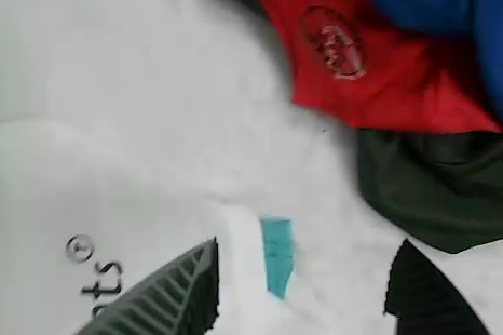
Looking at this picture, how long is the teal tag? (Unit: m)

0.04

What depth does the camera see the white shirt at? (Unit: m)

0.27

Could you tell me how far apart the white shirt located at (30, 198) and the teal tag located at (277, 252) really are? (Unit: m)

0.14

